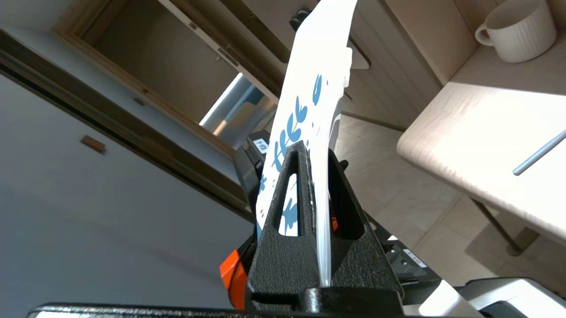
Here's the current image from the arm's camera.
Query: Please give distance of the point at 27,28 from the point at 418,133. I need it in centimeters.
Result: 254.7 cm
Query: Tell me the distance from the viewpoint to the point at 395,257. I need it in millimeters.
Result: 408 mm
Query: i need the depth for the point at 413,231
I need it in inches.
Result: 55.2 in
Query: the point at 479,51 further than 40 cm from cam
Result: yes
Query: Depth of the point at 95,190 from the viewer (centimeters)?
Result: 91.8 cm
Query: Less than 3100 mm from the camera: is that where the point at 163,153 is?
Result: yes
